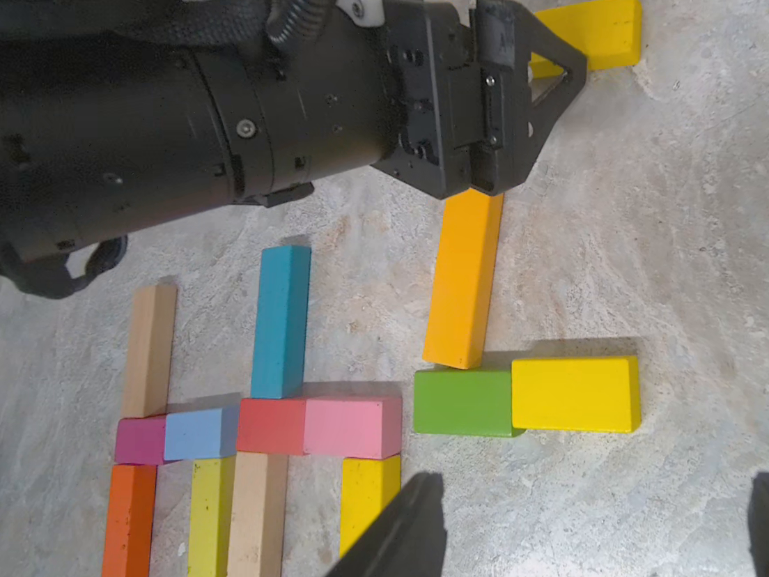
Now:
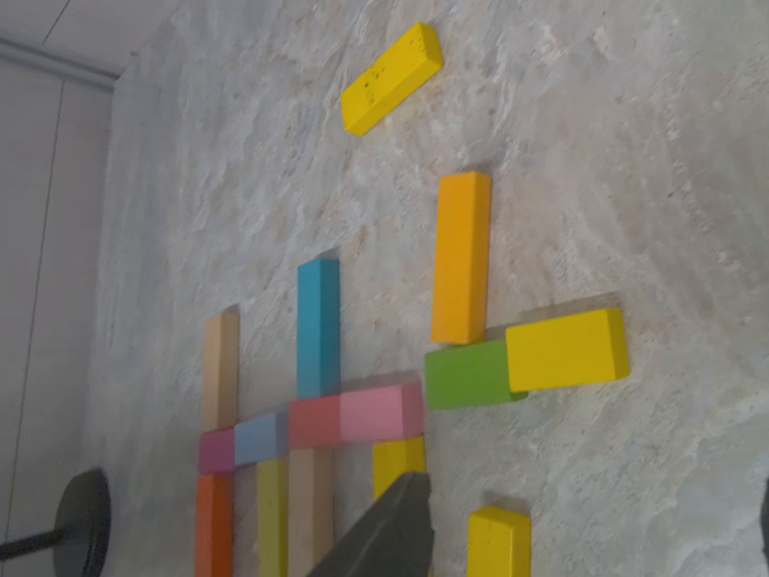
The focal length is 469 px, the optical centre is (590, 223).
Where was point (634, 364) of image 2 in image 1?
[647, 414]
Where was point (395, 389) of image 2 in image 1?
[376, 404]
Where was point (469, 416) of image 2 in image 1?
[455, 441]
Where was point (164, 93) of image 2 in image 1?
hidden
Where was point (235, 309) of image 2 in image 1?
[172, 281]
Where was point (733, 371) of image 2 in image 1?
[750, 437]
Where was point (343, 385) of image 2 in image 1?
[308, 387]
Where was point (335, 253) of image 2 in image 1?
[307, 239]
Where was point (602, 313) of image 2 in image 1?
[623, 362]
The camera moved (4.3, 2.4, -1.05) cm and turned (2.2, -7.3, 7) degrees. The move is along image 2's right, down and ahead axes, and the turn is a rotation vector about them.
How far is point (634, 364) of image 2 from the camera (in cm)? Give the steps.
In image 1: (647, 414)
Lens distortion: small, but non-square pixels can throw off triangulation
Estimated depth: about 21.9 cm
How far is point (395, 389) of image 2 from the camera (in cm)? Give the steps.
In image 1: (376, 404)
Lens distortion: small, but non-square pixels can throw off triangulation
Estimated depth: about 27.9 cm
